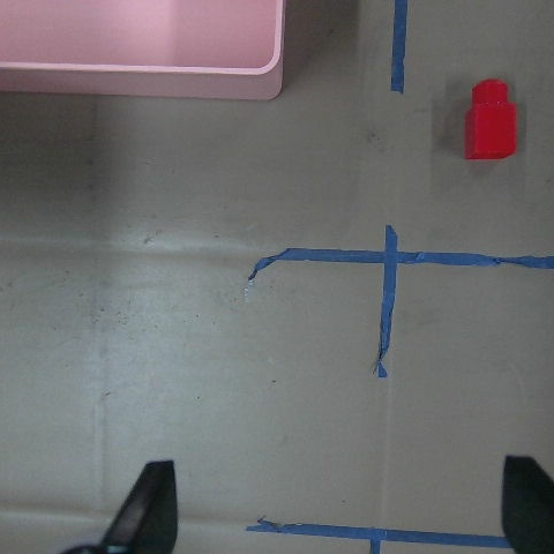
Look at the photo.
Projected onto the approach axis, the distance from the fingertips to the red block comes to 26cm.
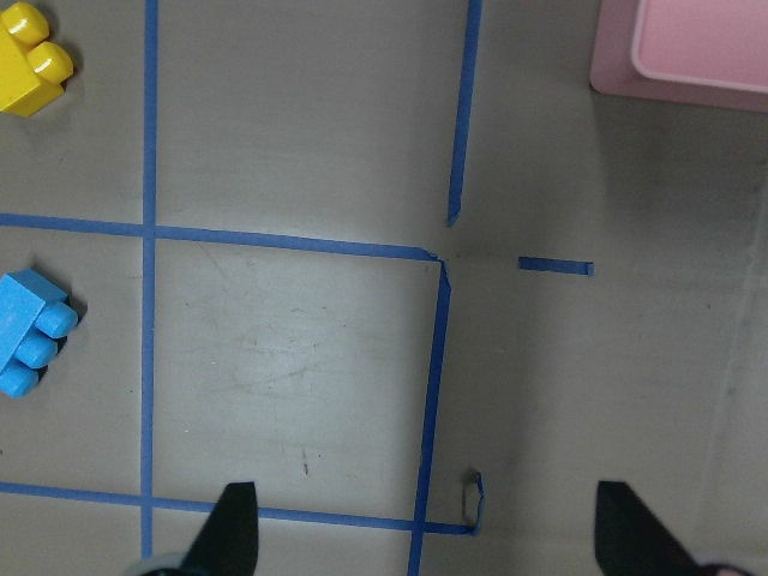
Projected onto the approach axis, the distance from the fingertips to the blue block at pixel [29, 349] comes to 27cm.
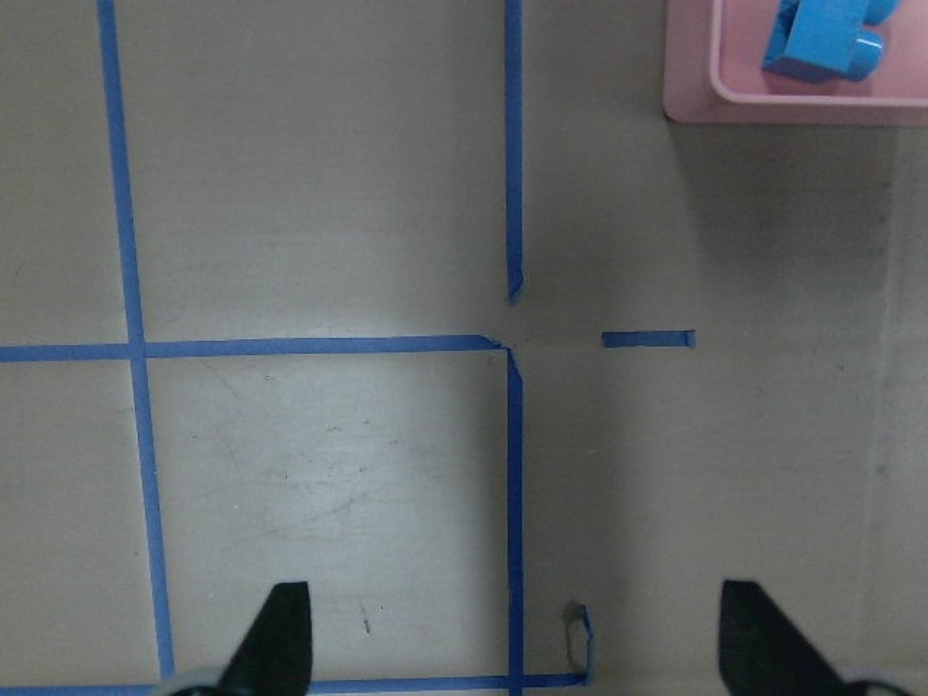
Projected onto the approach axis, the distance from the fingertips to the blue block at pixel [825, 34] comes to 24cm.
